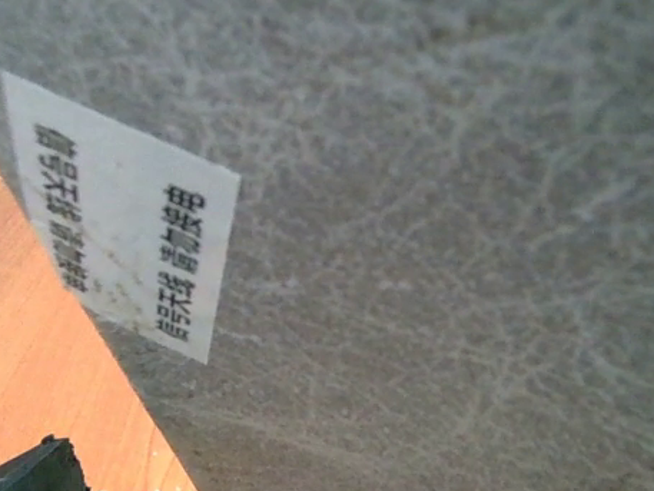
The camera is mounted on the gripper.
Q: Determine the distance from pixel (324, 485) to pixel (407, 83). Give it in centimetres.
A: About 5cm, straight-line.
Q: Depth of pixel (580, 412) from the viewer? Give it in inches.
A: Around 2in.
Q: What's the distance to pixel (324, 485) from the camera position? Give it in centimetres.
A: Roughly 7cm.
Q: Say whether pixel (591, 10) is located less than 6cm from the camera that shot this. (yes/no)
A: yes
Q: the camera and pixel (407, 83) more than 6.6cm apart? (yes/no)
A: no
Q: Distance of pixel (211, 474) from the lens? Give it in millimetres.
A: I'd estimate 79mm.
